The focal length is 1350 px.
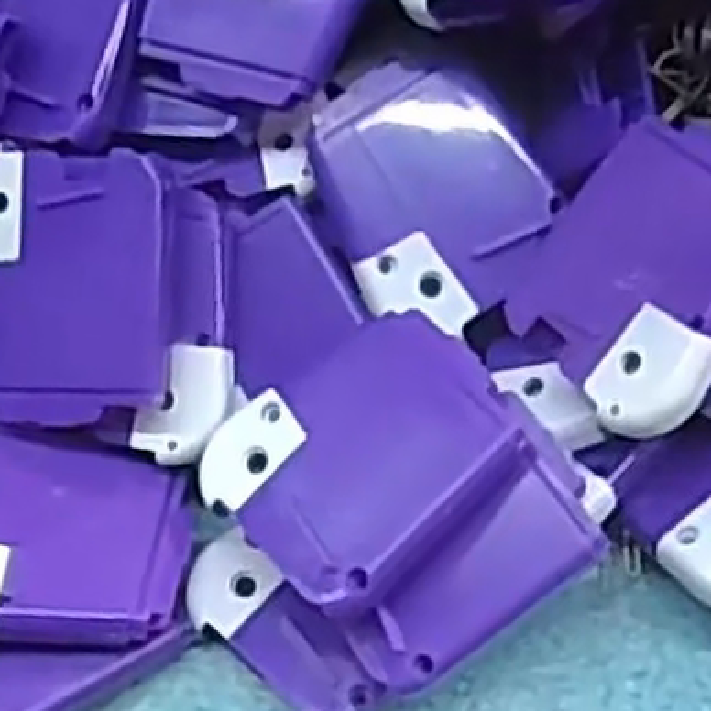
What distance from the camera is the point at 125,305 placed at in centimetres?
29.8

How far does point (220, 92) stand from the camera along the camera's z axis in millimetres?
310

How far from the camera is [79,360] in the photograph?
0.302m

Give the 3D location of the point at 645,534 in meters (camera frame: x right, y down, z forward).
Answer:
(0.066, 0.040, 0.306)

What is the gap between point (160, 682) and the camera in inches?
12.23

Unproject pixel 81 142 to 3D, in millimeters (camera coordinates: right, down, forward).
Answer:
(-63, -49, 310)

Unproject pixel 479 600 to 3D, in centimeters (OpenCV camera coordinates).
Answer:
(2.6, 5.1, 28.7)

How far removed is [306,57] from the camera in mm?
307

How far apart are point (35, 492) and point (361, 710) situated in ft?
0.284

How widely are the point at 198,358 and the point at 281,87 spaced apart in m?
0.065

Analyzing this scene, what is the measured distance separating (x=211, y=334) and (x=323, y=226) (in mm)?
37

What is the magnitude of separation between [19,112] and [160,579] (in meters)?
0.112

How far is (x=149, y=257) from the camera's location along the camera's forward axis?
0.296m

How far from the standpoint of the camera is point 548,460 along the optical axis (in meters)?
0.290

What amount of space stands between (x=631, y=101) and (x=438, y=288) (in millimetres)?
62

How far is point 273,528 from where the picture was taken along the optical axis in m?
0.290

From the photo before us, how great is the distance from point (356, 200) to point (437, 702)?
11.6cm

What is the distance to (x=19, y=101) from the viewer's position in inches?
12.28
